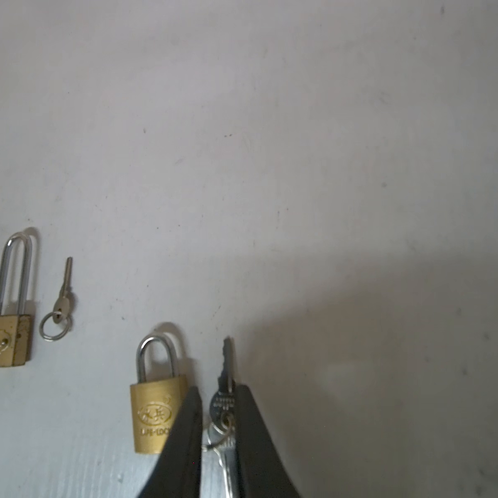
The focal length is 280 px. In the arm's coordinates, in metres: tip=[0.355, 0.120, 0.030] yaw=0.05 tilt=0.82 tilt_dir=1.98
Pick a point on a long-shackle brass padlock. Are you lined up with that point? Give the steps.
Long-shackle brass padlock: pixel (8, 332)
Going straight down, the gripper lands at: (215, 401)
Error right in the image ≈ -0.127 m
Error up in the image ≈ 0.021 m
Image right, in the arm's axes = (cos(yaw), sin(yaw)) = (cos(0.05), sin(0.05)) = (0.999, 0.050)
Image up, in the arm's axes = (-sin(yaw), cos(yaw)) = (-0.050, 0.999)
Move = error right × image right + error up × image up = -0.127 × (0.999, 0.050) + 0.021 × (-0.050, 0.999) = (-0.128, 0.015) m
Goal = tip + move = (0.355, 0.120) + (-0.128, 0.015) = (0.227, 0.135) m
Length of the move = √((-0.128)² + 0.015²) = 0.129 m
Lined up (within 0.02 m)? 0.129 ≥ 0.02, so no
